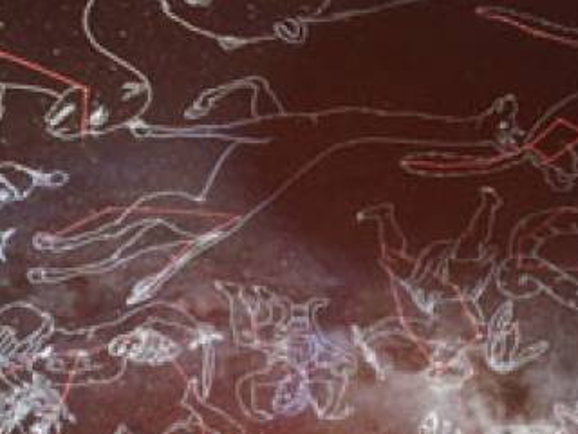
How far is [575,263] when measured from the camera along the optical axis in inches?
271

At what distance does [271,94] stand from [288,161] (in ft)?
2.80

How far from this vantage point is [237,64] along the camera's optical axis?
5338 millimetres

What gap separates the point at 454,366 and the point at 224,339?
2.95m

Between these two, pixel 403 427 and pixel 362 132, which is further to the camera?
pixel 403 427

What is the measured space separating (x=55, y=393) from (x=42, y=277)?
2.22m

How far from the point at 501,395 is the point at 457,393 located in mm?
608

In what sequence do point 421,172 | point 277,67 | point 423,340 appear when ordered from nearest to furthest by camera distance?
point 277,67, point 421,172, point 423,340

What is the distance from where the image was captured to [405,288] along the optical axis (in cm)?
779

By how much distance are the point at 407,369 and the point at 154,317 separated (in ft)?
10.5

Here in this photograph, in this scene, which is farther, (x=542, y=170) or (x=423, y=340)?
(x=423, y=340)

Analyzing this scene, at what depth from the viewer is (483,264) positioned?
7.22 metres

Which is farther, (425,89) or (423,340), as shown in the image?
(423,340)

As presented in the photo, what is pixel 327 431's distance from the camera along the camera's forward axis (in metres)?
9.68

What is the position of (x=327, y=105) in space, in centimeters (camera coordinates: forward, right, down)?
(577, 35, -89)

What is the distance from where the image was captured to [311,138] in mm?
6136

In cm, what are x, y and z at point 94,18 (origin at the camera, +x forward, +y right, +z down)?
(499, -116, -123)

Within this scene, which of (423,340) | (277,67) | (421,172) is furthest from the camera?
(423,340)

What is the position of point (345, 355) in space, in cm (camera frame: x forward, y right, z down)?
(883, 75, 181)

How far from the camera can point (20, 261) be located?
7.49 metres

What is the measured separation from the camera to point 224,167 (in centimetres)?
642

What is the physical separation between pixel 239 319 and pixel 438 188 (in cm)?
319

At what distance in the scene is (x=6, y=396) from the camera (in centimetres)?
914
